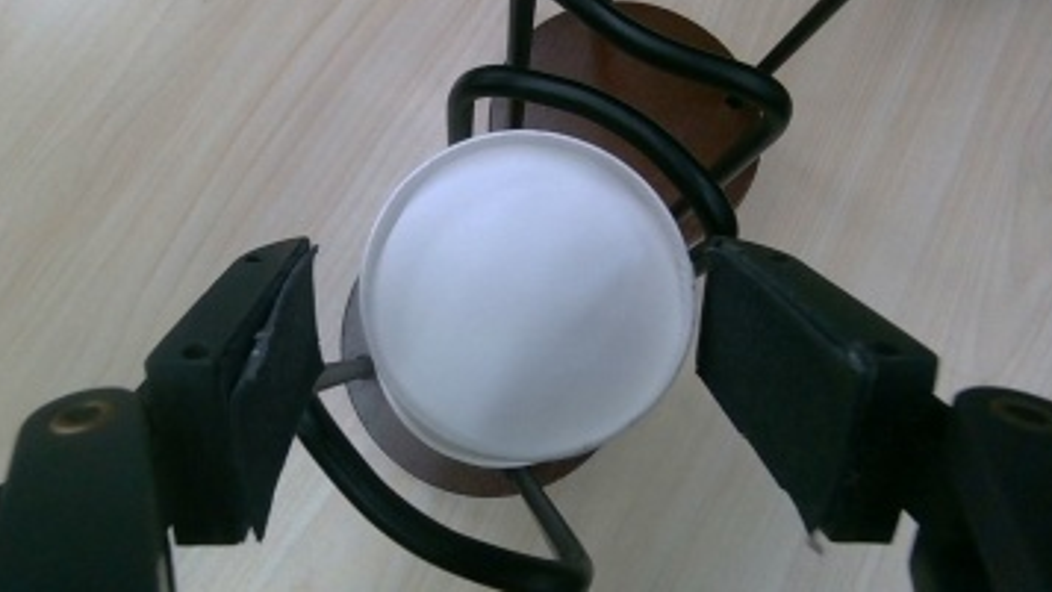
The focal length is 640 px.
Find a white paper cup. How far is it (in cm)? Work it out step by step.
Location: (528, 301)
Edges: (481, 136), (572, 456)
Size in pixels = √((572 - 481)² + (456 - 136)²) = 333 px
Actual size ≈ 5.5 cm
Distance from the camera = focal length · actual size / size in pixels = 640 · 5.5 / 333 = 10.6 cm
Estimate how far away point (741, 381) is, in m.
0.088
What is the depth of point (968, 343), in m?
0.239
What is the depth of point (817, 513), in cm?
7.2
